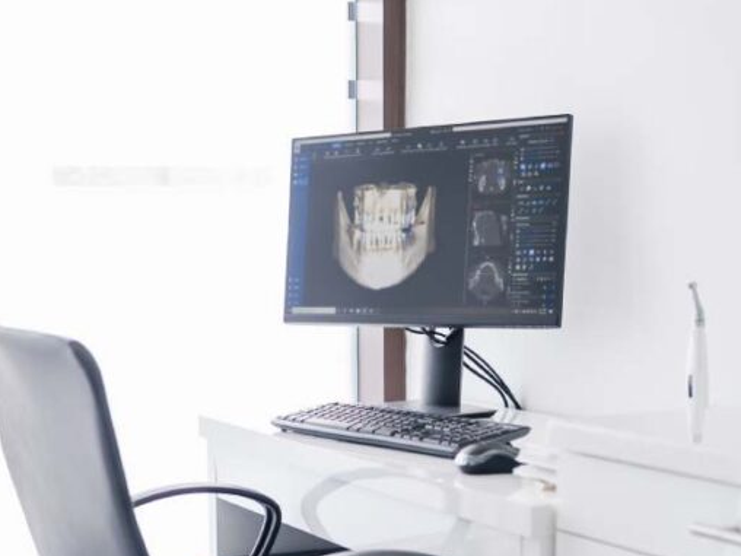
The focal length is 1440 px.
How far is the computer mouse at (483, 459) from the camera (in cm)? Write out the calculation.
Edges: (455, 460), (518, 459)
Actual span ≈ 8.5 cm
Span in pixels = √((518 − 455)² + (460 − 459)²) = 63 px
Distance from the camera = focal length × actual span / span in pixels = 1440 × 8.5 / 63 = 194.3 cm
